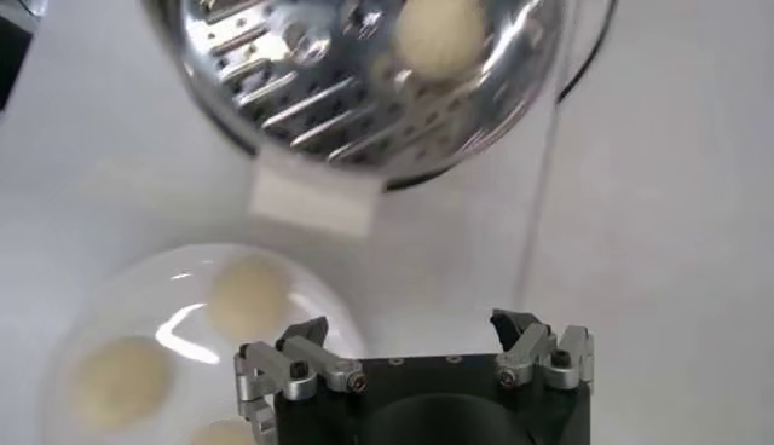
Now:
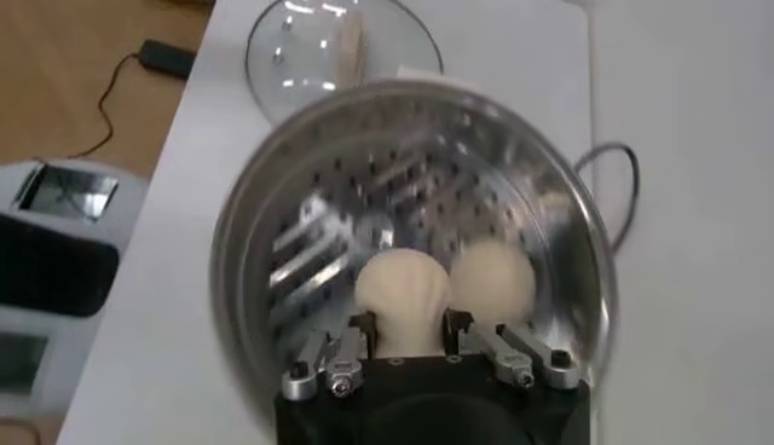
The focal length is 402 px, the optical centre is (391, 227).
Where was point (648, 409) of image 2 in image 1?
[617, 209]
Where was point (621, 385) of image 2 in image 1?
[594, 183]
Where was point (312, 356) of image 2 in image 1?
on the gripper
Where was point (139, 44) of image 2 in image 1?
out of view
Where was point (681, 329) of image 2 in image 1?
[665, 140]
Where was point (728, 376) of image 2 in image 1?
[700, 189]
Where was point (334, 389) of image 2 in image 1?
on the gripper
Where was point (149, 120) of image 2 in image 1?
out of view
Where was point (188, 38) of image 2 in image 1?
out of view
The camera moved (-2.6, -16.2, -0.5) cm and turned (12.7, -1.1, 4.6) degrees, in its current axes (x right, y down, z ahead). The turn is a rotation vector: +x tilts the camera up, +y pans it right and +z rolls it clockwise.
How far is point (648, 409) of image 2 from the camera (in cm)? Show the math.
Match in image 1: (617, 209)
Lens distortion: small
With the camera's turn undone = (617, 209) rotated by (-12.7, 1.1, -4.6) degrees = (631, 280)
Shift in y = 280 - 409 = -129 px
Pixels from centre = 280 - 227 = 53 px
Depth = (focal length × move down - pixels from centre × move ahead) / shift = (402 × (-16.2) - 53 × (-0.5)) / (-129) = (-6512.4 - (-26.5)) / (-129) = -6485.9 / (-129) = 50.3 cm
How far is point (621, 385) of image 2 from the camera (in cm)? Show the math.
Match in image 1: (594, 183)
Lens distortion: small
With the camera's turn undone = (594, 183) rotated by (-12.7, 1.1, -4.6) degrees = (602, 256)
Shift in y = 256 - 385 = -129 px
Pixels from centre = 256 - 227 = 29 px
Depth = (focal length × move down - pixels from centre × move ahead) / shift = (402 × (-16.2) - 29 × (-0.5)) / (-129) = (-6512.4 - (-14.5)) / (-129) = -6497.9 / (-129) = 50.4 cm
